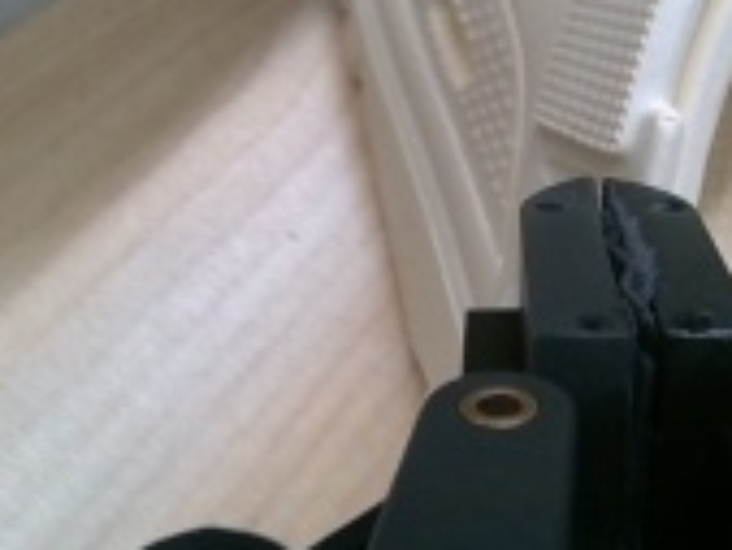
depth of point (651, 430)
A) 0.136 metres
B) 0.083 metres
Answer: B) 0.083 metres
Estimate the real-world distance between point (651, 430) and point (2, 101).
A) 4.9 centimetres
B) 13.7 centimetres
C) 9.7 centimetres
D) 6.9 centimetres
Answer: B) 13.7 centimetres
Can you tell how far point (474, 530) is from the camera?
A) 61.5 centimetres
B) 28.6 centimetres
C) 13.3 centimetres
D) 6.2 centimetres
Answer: D) 6.2 centimetres
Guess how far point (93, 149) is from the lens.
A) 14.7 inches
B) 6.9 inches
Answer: B) 6.9 inches
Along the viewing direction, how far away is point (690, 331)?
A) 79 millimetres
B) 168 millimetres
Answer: A) 79 millimetres
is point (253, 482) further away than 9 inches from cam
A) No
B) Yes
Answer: A) No
